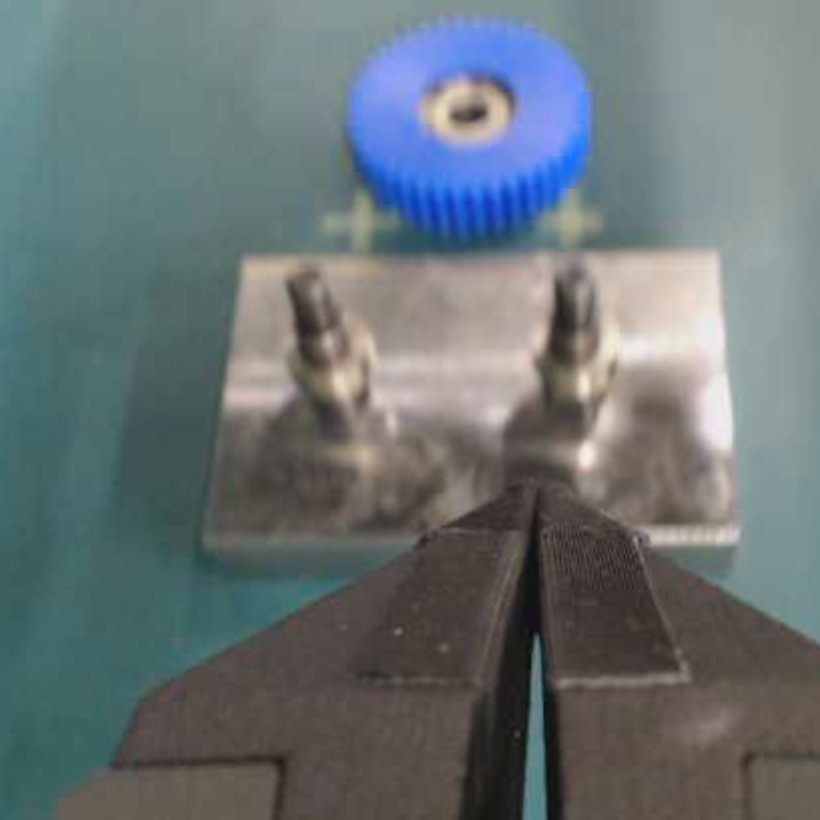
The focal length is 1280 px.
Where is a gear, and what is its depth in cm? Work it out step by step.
Position in the image: (470, 115)
Opposite edges: (347, 130), (590, 130)
Span in pixels = 590 - 347 = 243 px
True span ~ 7.2 cm
Depth = focal length * true span / span in pixels = 1280 * 7.2 / 243 = 37.9 cm
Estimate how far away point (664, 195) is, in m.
0.385
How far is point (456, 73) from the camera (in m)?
0.388
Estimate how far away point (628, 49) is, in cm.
41.5
